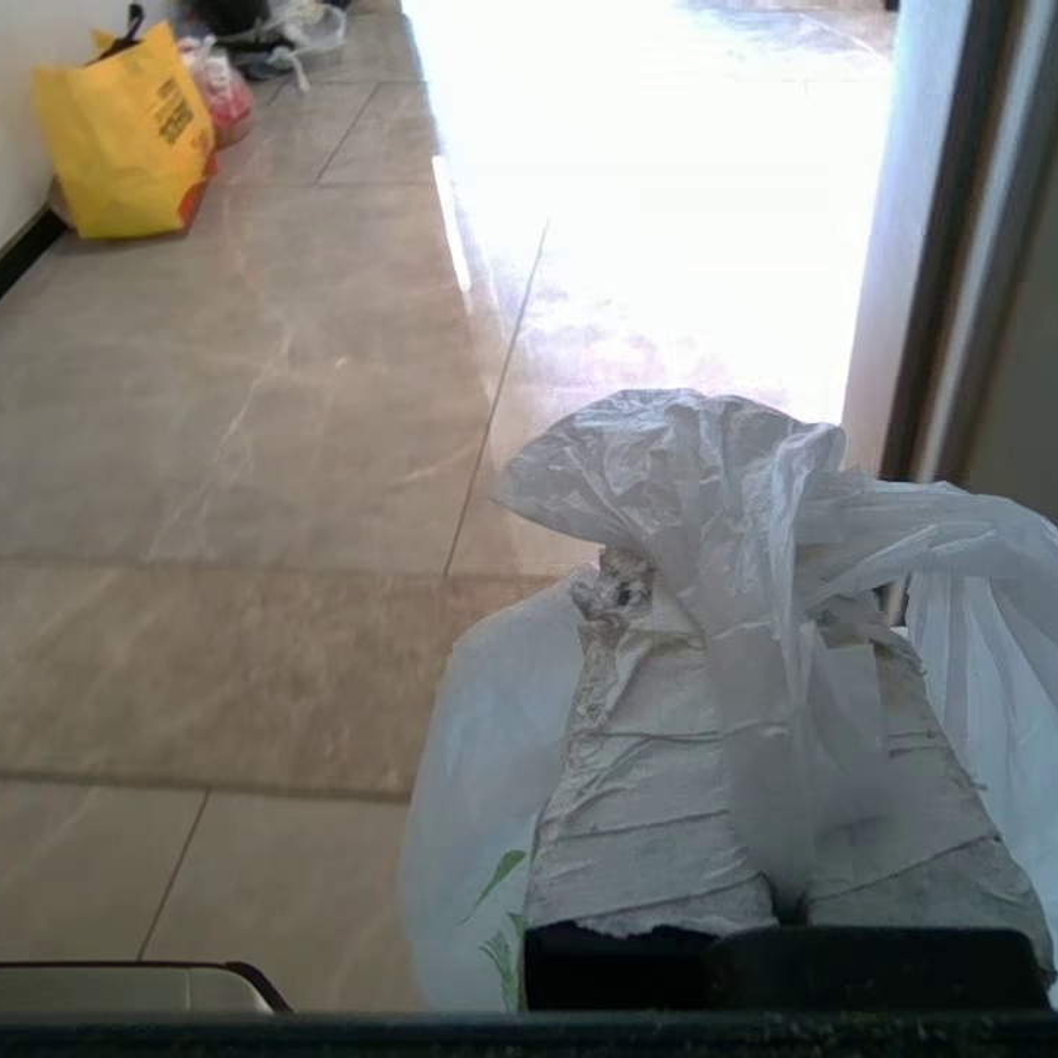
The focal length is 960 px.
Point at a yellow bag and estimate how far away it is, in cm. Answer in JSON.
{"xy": [128, 130], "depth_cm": 138.3}
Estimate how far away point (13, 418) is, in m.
1.202
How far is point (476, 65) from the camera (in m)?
1.934
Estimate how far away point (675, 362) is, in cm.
123.5
